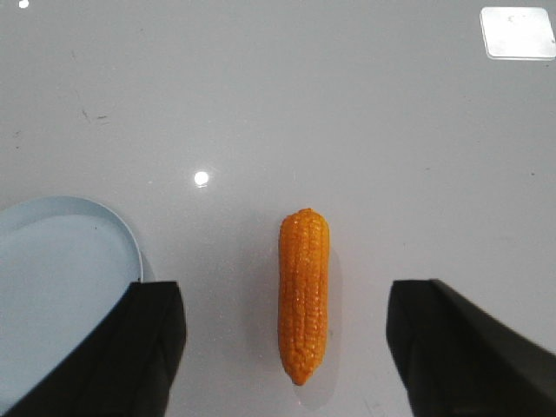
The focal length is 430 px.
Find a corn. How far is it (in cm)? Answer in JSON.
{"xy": [303, 293], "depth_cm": 33.2}
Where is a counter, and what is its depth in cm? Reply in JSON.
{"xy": [347, 113], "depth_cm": 45.8}
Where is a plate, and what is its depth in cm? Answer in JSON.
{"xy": [52, 278], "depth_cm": 39.2}
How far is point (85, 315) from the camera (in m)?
0.38
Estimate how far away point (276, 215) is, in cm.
41.0
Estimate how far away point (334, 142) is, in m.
0.44
